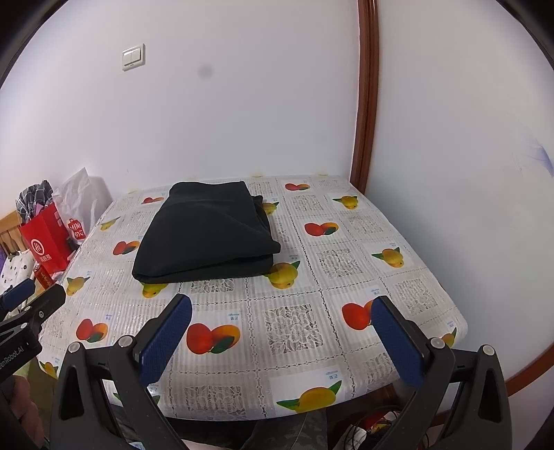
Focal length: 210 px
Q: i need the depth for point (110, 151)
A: 56.8 centimeters
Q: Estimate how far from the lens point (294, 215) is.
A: 56.4 centimeters
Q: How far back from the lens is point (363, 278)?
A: 40.0 centimeters
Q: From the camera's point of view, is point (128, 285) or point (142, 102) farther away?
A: Point (142, 102)
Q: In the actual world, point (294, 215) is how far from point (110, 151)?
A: 72.3 centimeters
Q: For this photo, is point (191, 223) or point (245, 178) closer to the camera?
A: Point (191, 223)
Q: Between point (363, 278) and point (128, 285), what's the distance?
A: 48.0 centimeters
